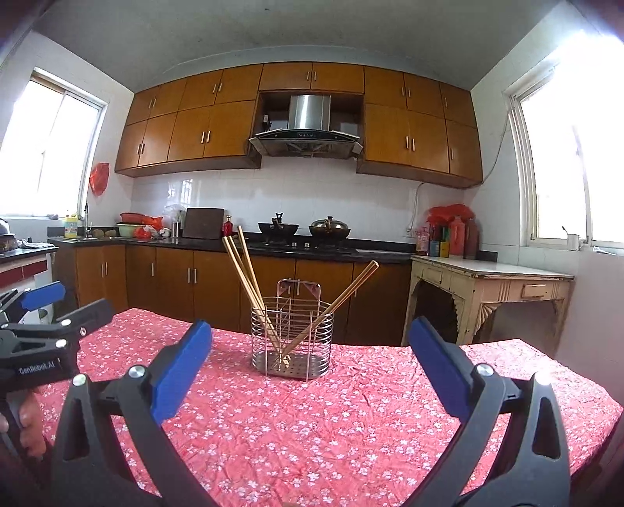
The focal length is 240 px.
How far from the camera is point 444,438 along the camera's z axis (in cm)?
21.7

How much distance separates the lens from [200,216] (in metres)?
2.068

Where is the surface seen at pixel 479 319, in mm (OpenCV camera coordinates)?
(641, 249, 729)

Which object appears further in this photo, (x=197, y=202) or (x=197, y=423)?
(x=197, y=202)

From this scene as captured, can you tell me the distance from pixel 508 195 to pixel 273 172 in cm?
200.4

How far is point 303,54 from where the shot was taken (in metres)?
1.624

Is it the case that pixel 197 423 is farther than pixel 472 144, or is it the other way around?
pixel 472 144

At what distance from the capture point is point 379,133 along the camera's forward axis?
5.387ft

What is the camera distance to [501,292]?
2.334ft

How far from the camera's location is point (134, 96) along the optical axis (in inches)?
67.66

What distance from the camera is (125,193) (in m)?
2.060

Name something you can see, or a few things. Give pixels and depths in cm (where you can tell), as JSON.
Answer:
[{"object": "red floral tablecloth", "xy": [351, 405], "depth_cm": 31.7}, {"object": "wire utensil holder", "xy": [292, 337]}]

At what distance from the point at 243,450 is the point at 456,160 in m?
2.172

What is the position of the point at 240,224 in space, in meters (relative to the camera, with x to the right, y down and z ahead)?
(-0.649, -0.278, 2.114)

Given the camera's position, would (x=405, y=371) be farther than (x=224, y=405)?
Yes

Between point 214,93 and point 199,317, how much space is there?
192.4cm

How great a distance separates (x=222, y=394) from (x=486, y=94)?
2561 mm

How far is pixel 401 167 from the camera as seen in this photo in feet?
5.593
